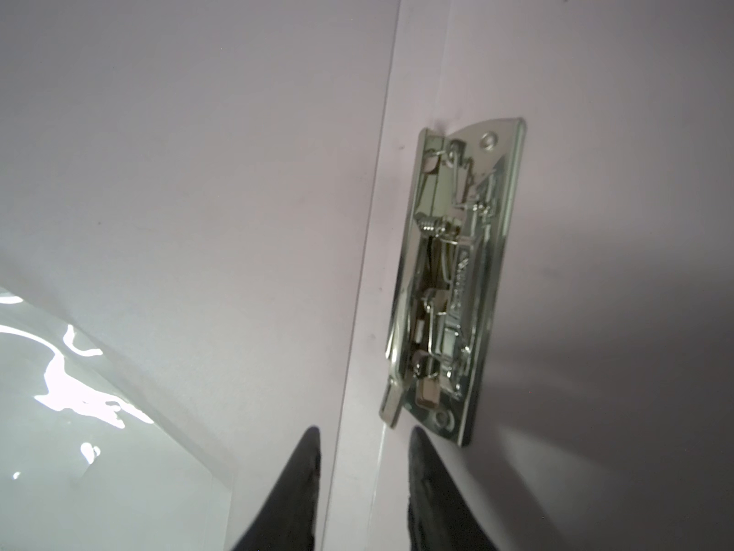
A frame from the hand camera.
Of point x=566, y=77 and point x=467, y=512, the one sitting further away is point x=566, y=77.
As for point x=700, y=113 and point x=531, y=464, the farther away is point x=531, y=464.
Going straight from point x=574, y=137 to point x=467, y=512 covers 9 centimetres.
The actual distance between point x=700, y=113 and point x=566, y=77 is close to 3 centimetres.
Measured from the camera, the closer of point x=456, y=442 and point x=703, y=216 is point x=703, y=216.
